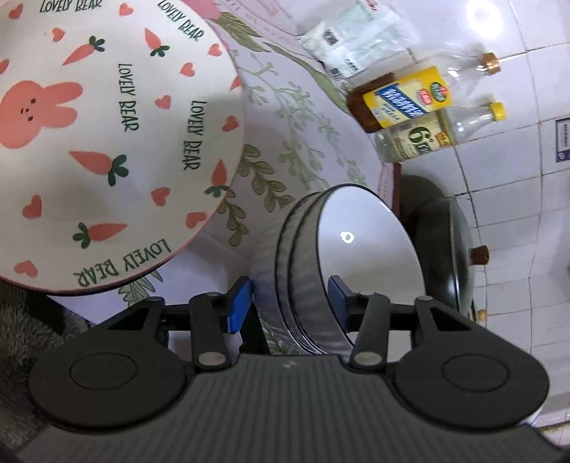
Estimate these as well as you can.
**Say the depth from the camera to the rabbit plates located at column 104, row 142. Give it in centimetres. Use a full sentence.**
The distance from the camera to the rabbit plates located at column 104, row 142 is 11.5 centimetres.

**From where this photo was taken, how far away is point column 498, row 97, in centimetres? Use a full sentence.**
The depth of point column 498, row 97 is 31.2 centimetres.

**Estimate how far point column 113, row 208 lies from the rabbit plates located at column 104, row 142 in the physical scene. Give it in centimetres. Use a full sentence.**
In the real scene, the rabbit plates located at column 104, row 142 and point column 113, row 208 are separated by 3.8 centimetres, point to point.

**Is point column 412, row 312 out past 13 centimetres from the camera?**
No

